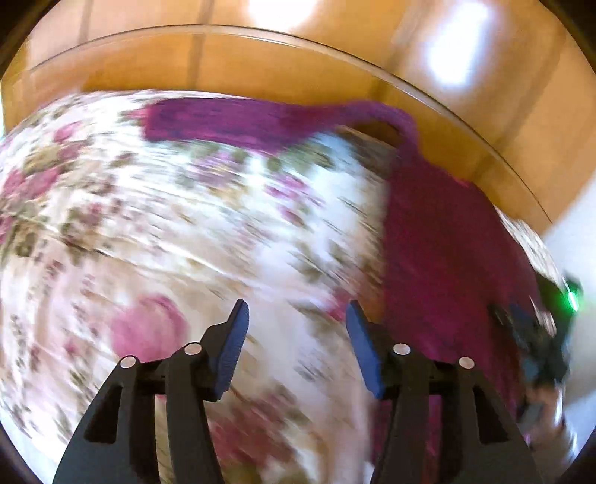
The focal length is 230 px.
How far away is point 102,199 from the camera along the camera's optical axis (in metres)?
0.152

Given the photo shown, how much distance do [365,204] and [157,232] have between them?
212 mm

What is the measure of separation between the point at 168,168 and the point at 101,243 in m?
0.104

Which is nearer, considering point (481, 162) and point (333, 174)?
point (333, 174)

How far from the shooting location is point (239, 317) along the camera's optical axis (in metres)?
0.100

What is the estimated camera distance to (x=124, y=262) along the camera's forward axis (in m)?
0.131

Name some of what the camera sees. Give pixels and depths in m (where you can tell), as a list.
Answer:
- bare tablecloth (149,223): 0.157 m
- white wall (574,238)
- green light (572,298)
- sweater (447,268): 0.206 m

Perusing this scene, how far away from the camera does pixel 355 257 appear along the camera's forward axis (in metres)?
0.200

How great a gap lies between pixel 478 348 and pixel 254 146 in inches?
13.12

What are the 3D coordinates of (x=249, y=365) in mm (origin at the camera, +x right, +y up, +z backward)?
(-27, -70, -122)

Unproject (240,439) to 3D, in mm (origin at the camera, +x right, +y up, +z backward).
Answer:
(-31, -108, -91)

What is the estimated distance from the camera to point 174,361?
6.5 cm

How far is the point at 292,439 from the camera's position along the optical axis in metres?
0.099

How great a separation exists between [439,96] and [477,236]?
32.6cm

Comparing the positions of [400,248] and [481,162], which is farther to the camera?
[481,162]

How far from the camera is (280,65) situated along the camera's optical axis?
1.150ft

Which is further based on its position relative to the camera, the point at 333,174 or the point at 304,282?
the point at 333,174

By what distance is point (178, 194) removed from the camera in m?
0.184
